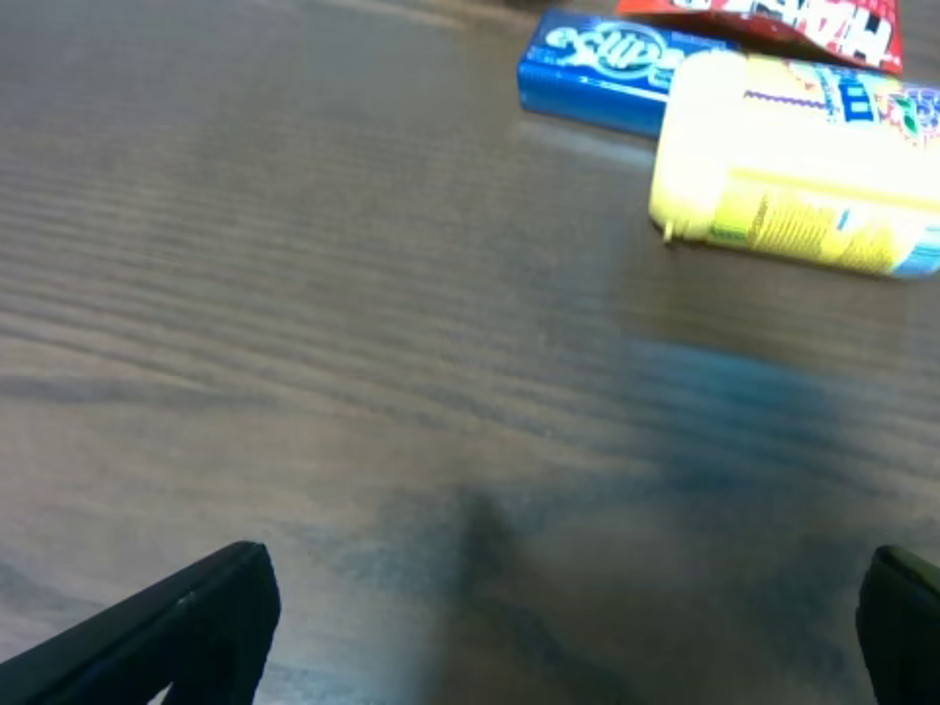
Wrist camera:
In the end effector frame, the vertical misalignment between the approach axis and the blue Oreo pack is 6.6 cm up.
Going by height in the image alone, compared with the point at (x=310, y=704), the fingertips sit higher.
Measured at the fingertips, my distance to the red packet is 24.6 cm.
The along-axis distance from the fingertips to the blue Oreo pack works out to 18.3 cm.
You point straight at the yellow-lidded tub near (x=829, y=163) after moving 7.3 cm right and 4.3 cm up.
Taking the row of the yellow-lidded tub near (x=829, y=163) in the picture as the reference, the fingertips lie below it.
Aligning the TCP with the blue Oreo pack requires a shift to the right.
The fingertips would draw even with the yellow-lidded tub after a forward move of 10.8 cm.
